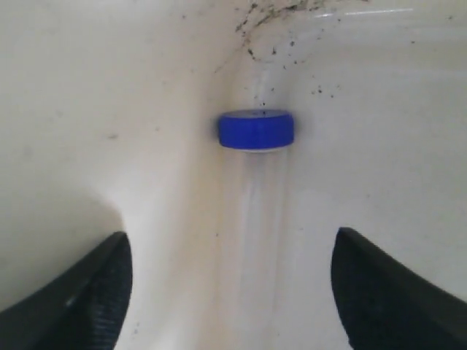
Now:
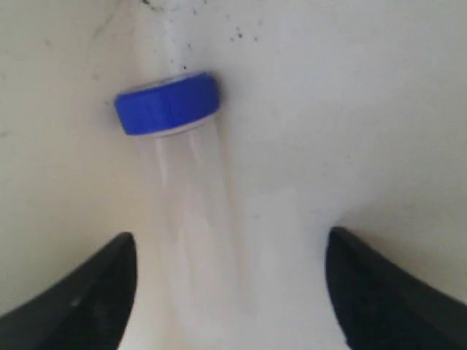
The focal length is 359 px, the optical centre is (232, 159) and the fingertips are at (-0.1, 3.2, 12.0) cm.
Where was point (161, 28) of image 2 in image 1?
[255, 73]
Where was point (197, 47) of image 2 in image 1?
[278, 92]
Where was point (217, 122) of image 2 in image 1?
[288, 151]
